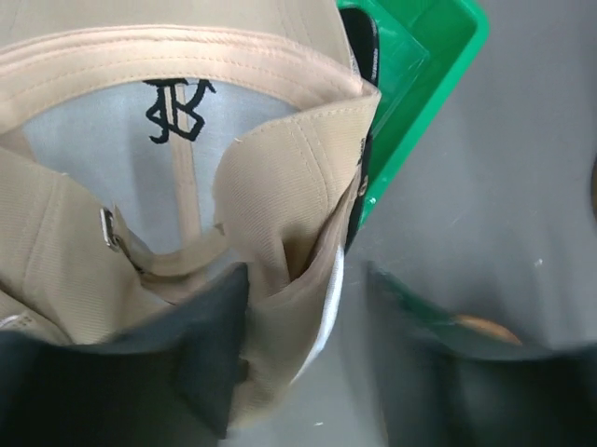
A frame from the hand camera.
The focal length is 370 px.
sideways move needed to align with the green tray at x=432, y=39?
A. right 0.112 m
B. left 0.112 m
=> A.
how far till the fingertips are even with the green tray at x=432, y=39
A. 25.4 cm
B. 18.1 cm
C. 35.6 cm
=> A.
